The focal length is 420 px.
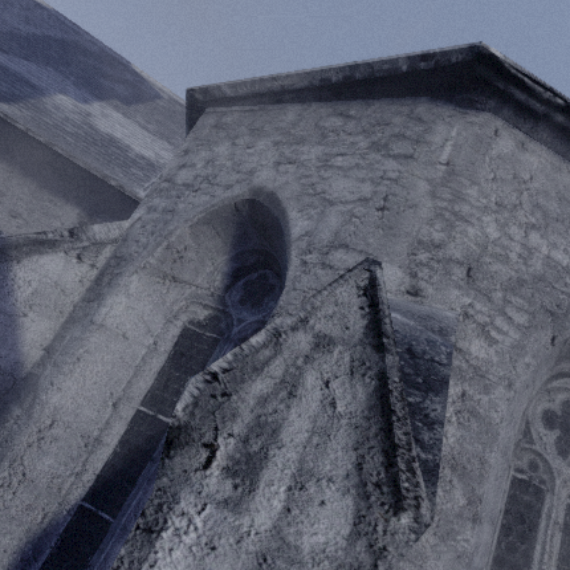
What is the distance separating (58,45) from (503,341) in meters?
10.7

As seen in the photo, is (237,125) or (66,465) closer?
(66,465)

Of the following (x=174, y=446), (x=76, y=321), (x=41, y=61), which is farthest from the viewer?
(x=41, y=61)

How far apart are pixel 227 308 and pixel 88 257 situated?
1.16 metres

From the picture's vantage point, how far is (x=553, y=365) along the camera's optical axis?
2518 millimetres

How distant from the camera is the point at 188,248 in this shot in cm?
338

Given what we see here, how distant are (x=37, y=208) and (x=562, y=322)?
6629mm

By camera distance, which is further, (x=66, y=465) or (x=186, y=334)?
(x=186, y=334)

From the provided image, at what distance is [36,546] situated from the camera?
278 cm

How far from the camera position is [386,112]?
3.11 metres

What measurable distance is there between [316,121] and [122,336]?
2.20 meters

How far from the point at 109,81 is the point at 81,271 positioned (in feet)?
25.4

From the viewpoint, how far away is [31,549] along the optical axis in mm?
2765

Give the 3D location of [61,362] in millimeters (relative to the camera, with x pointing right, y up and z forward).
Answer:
(-1514, -532, 3095)

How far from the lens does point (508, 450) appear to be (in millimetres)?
2297

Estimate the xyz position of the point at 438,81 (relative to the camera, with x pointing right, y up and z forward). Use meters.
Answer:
(1.10, 1.45, 2.94)

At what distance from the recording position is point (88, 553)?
2.69 m

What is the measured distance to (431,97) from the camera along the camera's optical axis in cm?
301

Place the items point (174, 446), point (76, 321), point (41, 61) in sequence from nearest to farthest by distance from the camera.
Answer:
point (174, 446)
point (76, 321)
point (41, 61)

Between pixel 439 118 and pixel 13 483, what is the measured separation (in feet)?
11.9

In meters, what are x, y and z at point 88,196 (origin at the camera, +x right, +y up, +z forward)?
(-2.88, 1.32, 6.66)

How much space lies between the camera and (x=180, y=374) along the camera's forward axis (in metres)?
3.21

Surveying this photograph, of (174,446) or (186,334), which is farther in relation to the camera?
(186,334)
